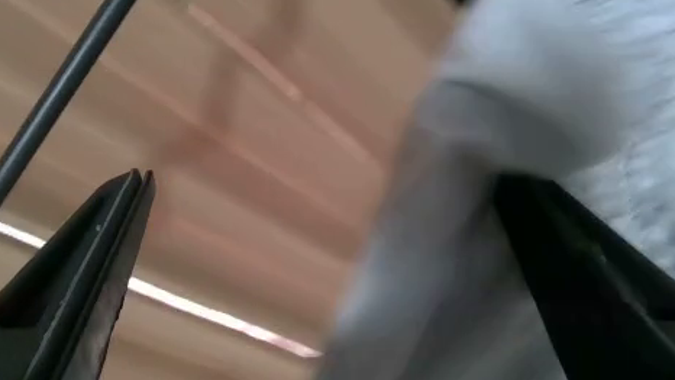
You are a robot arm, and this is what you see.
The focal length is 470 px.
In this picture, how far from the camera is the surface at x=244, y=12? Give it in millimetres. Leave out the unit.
775
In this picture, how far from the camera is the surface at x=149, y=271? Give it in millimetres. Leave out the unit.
823
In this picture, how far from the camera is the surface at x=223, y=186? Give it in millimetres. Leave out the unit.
849
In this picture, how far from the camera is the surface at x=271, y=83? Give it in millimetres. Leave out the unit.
834
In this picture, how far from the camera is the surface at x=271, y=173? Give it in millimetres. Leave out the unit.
903
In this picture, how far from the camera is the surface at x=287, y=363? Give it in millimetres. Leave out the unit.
1073
